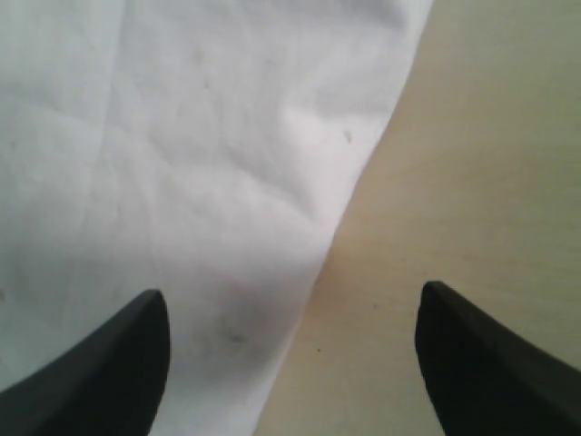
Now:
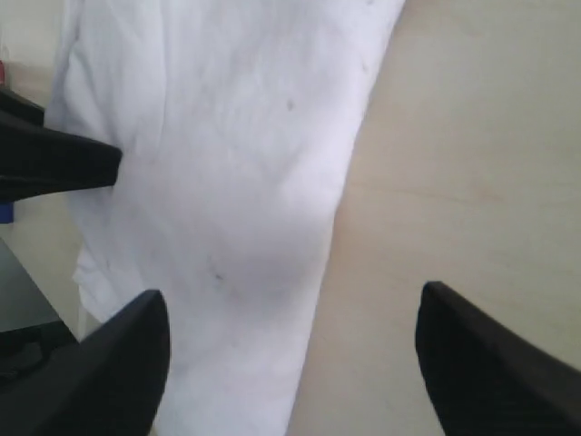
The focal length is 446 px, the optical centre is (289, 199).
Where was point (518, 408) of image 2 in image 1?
on the gripper
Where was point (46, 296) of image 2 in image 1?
out of view
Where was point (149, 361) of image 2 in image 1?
on the gripper
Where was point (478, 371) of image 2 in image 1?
on the gripper
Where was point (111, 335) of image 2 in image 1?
on the gripper
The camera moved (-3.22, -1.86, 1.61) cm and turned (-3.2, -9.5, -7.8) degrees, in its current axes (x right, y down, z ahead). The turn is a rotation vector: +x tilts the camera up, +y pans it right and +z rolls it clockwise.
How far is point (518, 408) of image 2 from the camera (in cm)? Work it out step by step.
In image 1: it moves with the camera, so can't triangulate
Depth by eye ≈ 7.2 cm
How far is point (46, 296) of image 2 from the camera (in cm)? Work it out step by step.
In image 1: out of view, so can't triangulate
Depth by eye ≈ 53.8 cm
